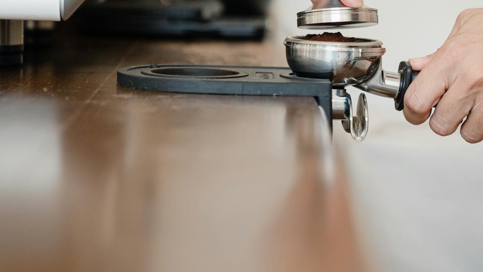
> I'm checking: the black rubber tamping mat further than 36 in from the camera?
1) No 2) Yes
1) No
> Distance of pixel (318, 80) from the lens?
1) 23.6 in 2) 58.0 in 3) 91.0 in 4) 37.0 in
1) 23.6 in
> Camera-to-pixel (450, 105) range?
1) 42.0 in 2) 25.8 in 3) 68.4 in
2) 25.8 in
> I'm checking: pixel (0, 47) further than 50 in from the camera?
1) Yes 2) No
2) No
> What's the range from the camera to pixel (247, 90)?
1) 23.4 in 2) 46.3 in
1) 23.4 in
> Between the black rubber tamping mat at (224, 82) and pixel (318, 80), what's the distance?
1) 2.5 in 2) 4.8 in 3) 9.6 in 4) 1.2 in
1) 2.5 in
